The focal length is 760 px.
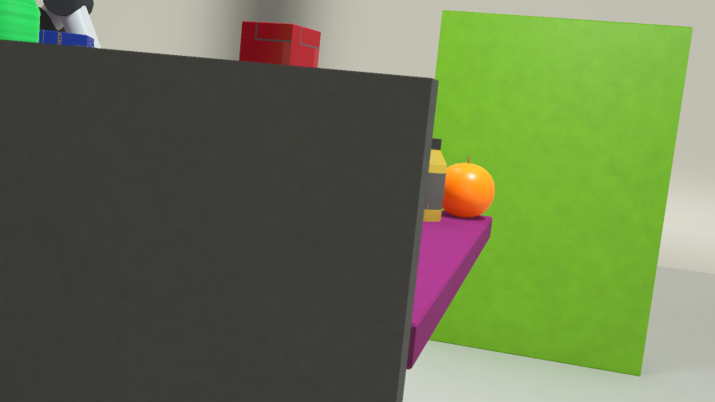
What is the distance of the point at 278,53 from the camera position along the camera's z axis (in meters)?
0.911

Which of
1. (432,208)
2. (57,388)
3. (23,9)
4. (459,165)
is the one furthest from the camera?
(459,165)

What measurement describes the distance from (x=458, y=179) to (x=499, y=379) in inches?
66.99

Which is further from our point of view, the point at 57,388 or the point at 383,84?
the point at 57,388

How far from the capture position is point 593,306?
2712 mm

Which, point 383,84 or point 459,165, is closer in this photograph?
point 383,84

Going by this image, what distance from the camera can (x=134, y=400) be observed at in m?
0.398

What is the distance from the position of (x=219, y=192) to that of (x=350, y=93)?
0.270 feet

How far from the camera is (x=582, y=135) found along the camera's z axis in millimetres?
2668

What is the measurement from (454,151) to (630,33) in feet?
2.364

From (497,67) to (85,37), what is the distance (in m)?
1.929

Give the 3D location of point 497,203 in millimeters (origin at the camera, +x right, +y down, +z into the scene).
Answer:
(508, 10, 2763)

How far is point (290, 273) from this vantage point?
1.214 ft

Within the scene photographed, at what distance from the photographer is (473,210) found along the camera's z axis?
97.6cm

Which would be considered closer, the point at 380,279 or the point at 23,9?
the point at 380,279

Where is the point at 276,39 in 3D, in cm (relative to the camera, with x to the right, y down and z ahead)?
(-9.7, -19.3, 91.1)

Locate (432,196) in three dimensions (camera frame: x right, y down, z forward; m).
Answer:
(0.090, -0.005, 0.923)

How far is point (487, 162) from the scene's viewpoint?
275.8cm

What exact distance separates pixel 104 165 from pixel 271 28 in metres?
0.557

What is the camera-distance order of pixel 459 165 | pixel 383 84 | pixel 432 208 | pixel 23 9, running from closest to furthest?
pixel 383 84 < pixel 23 9 < pixel 432 208 < pixel 459 165

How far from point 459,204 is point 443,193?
0.143ft

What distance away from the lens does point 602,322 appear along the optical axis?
8.886ft

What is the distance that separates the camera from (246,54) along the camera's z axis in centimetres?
92.9
